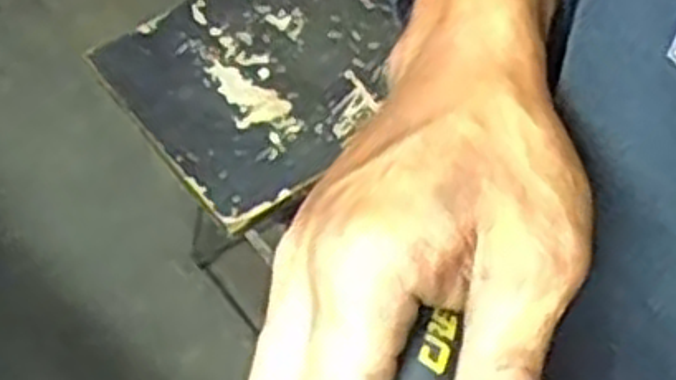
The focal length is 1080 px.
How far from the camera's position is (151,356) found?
4.831 ft

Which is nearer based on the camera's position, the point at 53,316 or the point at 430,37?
the point at 430,37

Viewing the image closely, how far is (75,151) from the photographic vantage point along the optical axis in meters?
1.592

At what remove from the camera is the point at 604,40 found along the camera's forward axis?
30.6cm

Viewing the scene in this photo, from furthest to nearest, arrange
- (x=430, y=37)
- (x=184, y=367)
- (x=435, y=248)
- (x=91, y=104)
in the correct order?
1. (x=91, y=104)
2. (x=184, y=367)
3. (x=430, y=37)
4. (x=435, y=248)

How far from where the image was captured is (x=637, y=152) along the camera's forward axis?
1.046 ft

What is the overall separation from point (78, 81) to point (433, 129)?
1.467 meters

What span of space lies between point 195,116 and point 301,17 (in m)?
0.178

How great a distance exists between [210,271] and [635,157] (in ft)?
4.156

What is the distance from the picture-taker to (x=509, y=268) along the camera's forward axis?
11.12 inches

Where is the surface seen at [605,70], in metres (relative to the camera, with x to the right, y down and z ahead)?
(0.076, -0.034, 0.311)

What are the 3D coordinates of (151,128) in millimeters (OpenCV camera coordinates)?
(-185, -62, 1067)

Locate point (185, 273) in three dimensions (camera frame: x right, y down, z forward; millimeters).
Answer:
(-218, 120, 1547)

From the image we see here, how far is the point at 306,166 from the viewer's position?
3.462 feet

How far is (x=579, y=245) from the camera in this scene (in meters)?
0.285

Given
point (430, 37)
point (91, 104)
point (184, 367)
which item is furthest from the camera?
point (91, 104)

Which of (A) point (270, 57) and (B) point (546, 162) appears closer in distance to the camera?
(B) point (546, 162)

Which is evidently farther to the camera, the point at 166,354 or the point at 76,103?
the point at 76,103

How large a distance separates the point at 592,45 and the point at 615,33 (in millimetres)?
11

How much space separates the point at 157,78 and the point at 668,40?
0.874m

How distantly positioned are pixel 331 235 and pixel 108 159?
53.24 inches

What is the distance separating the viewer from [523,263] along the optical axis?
11.12 inches

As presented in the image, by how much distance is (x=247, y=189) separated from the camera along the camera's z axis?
103.6 cm
